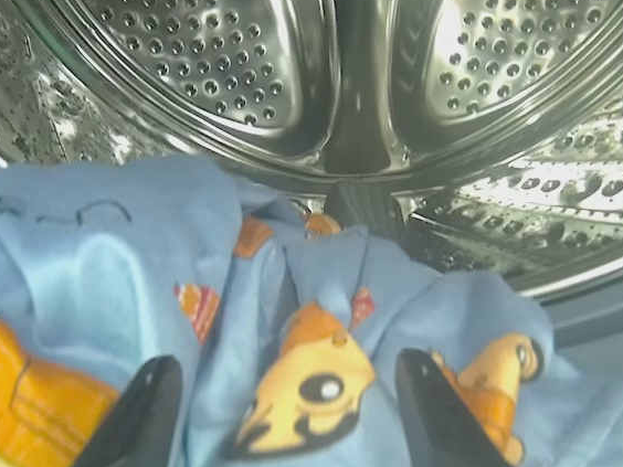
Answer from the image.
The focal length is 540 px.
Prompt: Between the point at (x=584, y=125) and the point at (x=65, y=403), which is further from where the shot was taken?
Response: the point at (x=584, y=125)

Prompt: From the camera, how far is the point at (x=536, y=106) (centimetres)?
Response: about 41.0 cm

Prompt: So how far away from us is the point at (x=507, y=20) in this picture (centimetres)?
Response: about 39.7 cm

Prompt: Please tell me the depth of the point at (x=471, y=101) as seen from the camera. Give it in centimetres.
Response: about 42.2 cm

